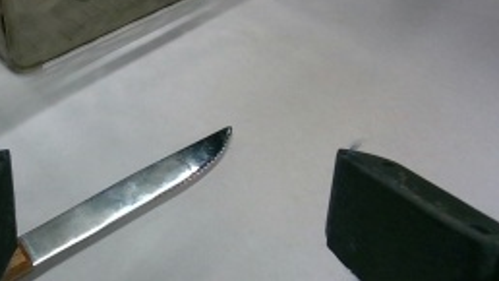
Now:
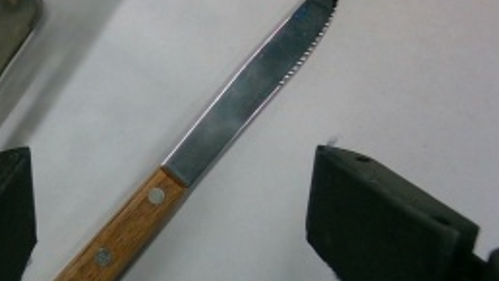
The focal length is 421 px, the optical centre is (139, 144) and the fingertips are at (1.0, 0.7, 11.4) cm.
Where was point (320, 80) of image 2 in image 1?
[193, 207]
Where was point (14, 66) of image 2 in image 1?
out of view
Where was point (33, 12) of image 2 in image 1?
out of view
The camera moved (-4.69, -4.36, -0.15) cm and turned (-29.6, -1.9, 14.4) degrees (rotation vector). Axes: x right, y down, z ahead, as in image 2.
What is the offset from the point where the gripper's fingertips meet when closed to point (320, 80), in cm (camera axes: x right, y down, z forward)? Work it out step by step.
Match in image 1: (193, 207)
Lens distortion: small
With the camera's turn undone = (193, 207) rotated by (29.6, 1.9, -14.4) degrees = (198, -35)
Parallax in x = 198 - 320 = -122 px
Pixels from centre = 198 - 139 = 59 px
Depth = (focal length * move right - pixels from centre * move ahead) / parallax = (421 * (-4.69) - 59 * (-0.15)) / (-122) = (-1974.49 - (-8.85)) / (-122) = -1965.64 / (-122) = 16.1 cm
Right of the camera = (x - centre x) * depth / focal length = (320 - 139) * 16.1 / 421 = 6.9 cm
Down from the camera = (y - centre y) * depth / focal length = (80 - 144) * 16.1 / 421 = -2.4 cm
Offset = (right, down, depth) - fingertips = (6.9, -2.4, 16.1) - (1.0, 0.7, 11.4) = (5.9, -3.1, 4.7) cm
Is that point where the fingertips would close? no
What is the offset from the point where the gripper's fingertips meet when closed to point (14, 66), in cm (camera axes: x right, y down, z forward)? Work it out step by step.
Match in image 1: out of view, so can't triangulate
Estimated depth ≈ 16.9 cm
Right of the camera = (x - centre x) * depth / focal length = (14 - 139) * 16.9 / 421 = -5.0 cm
Down from the camera = (y - centre y) * depth / focal length = (66 - 144) * 16.9 / 421 = -3.1 cm
Offset = (right, down, depth) - fingertips = (-5.0, -3.1, 16.9) - (1.0, 0.7, 11.4) = (-6.0, -3.8, 5.5) cm
Is that point where the fingertips would close? no
